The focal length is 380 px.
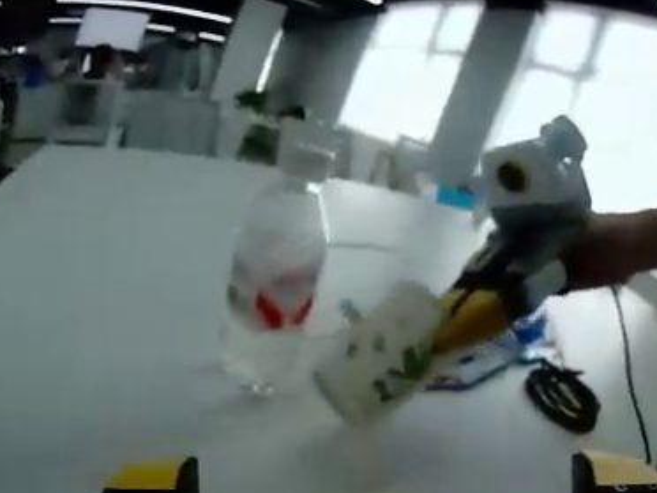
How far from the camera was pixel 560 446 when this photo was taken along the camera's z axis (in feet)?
0.911

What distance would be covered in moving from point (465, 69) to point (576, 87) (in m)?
1.120

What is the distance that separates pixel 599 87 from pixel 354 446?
2.961m

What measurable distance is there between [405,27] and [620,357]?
422.5 cm

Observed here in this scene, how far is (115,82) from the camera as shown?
1.992 m

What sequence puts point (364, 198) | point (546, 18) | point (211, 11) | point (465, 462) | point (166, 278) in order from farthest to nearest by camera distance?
point (211, 11), point (546, 18), point (364, 198), point (166, 278), point (465, 462)

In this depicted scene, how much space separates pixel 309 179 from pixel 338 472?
0.615 feet

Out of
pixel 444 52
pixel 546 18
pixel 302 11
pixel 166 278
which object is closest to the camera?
pixel 166 278

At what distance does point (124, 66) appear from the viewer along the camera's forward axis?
256.3cm

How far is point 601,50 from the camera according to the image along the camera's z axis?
199.3 centimetres

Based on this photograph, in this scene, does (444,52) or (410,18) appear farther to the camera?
(410,18)

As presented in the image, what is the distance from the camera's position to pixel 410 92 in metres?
3.636

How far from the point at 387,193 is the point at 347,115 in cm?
346.2

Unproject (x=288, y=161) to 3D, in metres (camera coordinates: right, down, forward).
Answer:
(-0.025, -0.052, 0.223)

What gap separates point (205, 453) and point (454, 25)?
4016mm

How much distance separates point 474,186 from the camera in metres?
2.952

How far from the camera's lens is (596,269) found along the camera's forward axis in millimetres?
260

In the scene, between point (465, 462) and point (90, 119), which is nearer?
point (465, 462)

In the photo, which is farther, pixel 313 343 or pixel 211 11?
pixel 211 11

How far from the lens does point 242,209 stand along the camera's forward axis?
679 millimetres

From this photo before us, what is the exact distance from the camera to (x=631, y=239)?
24.4 cm

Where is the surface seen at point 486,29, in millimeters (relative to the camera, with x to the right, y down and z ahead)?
(1369, -2094, 2859)

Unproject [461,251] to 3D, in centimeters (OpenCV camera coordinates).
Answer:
(32.0, 0.8, 86.6)
